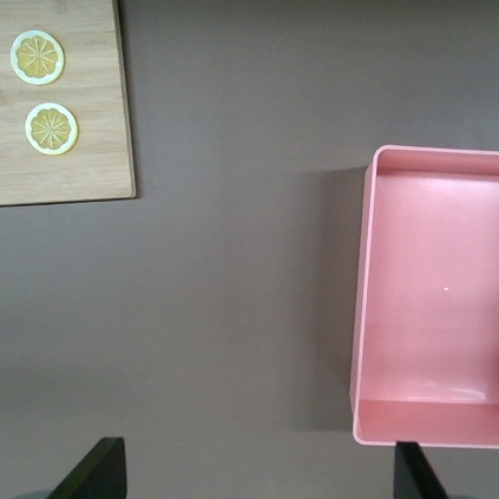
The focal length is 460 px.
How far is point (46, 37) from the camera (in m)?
0.514
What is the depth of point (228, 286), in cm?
57.2
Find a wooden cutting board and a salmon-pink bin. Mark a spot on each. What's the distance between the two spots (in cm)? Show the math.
Wooden cutting board: pixel (45, 181), depth: about 54.0 cm
Salmon-pink bin: pixel (365, 295), depth: about 47.8 cm
Gap in the image plane: about 39.4 cm
Depth gap = 54.0 - 47.8 = 6.2 cm
Distance = sqrt(gap in the image plane^2 + depth gap^2) = sqrt(39.4^2 + 6.2^2) = 39.9 cm
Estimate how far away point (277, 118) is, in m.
0.540
